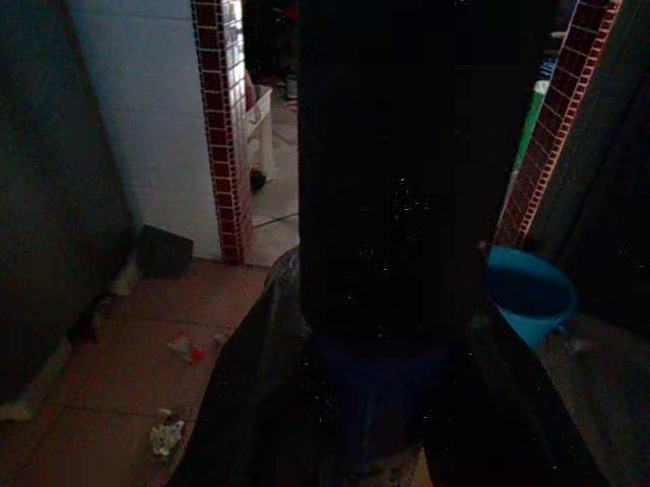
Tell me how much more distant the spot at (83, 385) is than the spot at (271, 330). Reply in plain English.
The spot at (83, 385) is more remote from the camera than the spot at (271, 330) by 92.1 centimetres.
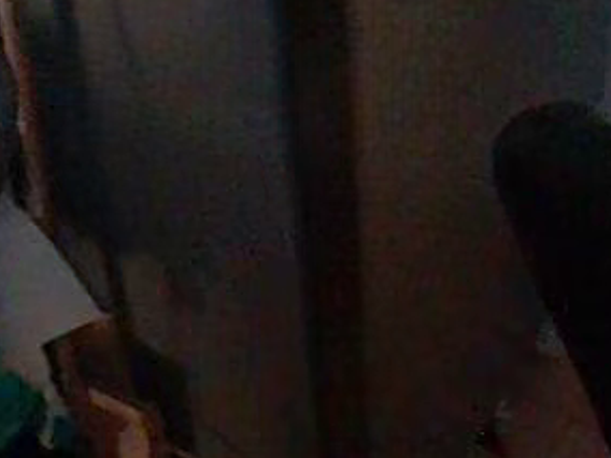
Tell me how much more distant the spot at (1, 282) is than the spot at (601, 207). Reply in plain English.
The spot at (1, 282) is more remote from the camera than the spot at (601, 207) by 57.2 centimetres.
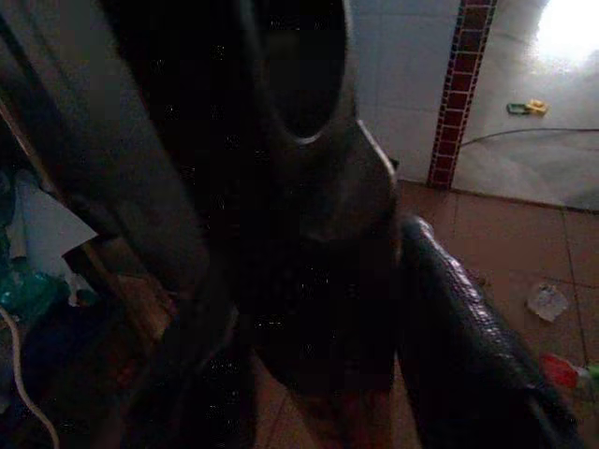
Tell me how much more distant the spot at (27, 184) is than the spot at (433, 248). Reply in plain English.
The spot at (27, 184) is more remote from the camera than the spot at (433, 248) by 50.6 centimetres.
